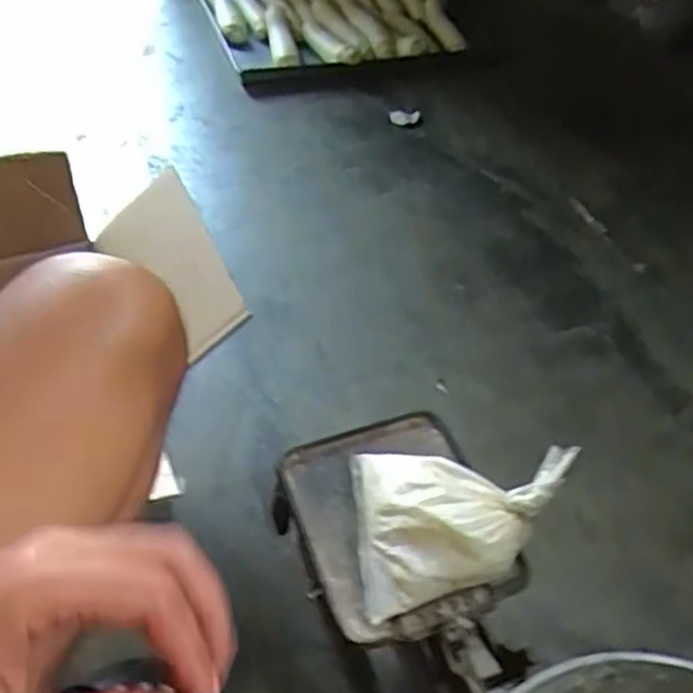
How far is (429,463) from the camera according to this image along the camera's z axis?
57.8 centimetres

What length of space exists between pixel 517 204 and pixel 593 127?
299 mm

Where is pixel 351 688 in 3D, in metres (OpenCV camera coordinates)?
(0.005, 0.308, 0.643)

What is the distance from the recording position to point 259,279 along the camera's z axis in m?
1.000

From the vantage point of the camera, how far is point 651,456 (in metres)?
0.856

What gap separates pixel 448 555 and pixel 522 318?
539 mm

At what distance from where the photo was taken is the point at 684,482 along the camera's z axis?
83.4cm

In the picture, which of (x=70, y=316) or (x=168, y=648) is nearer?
(x=168, y=648)

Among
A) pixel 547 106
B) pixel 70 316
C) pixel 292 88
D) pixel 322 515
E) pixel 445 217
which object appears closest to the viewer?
pixel 70 316

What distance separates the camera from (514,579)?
551mm

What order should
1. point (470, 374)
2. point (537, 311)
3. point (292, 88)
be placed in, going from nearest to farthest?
point (470, 374) → point (537, 311) → point (292, 88)

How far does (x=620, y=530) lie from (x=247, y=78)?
1140 mm

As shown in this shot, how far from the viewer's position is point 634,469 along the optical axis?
0.791 m

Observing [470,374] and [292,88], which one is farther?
[292,88]

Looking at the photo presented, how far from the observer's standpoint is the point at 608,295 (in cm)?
101.5

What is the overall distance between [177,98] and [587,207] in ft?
2.494

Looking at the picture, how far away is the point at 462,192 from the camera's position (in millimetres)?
1142

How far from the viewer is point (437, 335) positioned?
3.043ft

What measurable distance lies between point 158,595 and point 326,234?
2.784 feet

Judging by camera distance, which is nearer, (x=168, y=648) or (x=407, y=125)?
(x=168, y=648)

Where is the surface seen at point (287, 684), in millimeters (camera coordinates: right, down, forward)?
(-54, 308, 649)

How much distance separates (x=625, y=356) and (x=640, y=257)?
0.716 feet

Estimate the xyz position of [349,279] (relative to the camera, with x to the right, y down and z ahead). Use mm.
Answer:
(5, -94, 1000)
